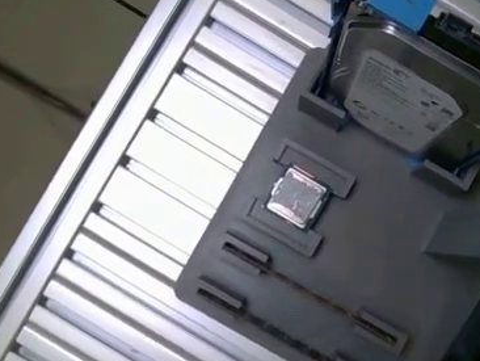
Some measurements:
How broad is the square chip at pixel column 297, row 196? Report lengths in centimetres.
3.6
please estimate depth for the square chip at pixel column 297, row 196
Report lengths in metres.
0.358
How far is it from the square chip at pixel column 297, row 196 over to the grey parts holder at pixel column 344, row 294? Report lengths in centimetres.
7.8
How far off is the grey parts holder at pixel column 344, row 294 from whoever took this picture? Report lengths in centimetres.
37.0
